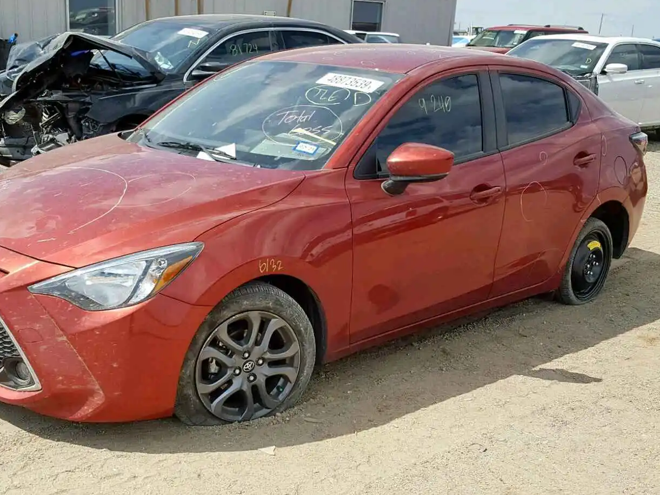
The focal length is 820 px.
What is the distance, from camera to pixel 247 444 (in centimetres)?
356

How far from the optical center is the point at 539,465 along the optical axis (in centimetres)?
361

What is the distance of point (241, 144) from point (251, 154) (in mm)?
132

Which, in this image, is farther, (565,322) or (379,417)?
(565,322)

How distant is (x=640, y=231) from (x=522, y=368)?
386cm

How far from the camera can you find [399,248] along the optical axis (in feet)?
13.7

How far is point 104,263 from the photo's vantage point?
325cm

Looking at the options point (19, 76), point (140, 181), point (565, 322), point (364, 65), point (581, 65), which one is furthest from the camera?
point (581, 65)

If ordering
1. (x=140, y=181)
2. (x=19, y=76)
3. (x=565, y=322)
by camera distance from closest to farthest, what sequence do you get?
(x=140, y=181), (x=565, y=322), (x=19, y=76)

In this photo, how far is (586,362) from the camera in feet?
15.6

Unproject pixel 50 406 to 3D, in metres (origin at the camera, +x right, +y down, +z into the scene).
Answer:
(-1.15, 0.65, 3.35)

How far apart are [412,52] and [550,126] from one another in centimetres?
105

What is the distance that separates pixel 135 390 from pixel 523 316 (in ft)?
9.78

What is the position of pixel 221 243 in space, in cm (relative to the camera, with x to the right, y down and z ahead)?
(-45, -1, 346)

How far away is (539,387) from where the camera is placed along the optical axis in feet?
14.4

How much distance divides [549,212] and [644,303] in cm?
131

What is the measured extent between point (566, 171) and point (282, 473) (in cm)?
280

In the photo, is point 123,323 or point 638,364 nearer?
point 123,323

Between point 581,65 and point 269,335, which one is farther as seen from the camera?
point 581,65

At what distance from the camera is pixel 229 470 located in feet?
11.0

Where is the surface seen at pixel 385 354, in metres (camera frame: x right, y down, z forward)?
(0.31, 0.61, 4.74)

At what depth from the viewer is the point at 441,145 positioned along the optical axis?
446cm

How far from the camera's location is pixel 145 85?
293 inches
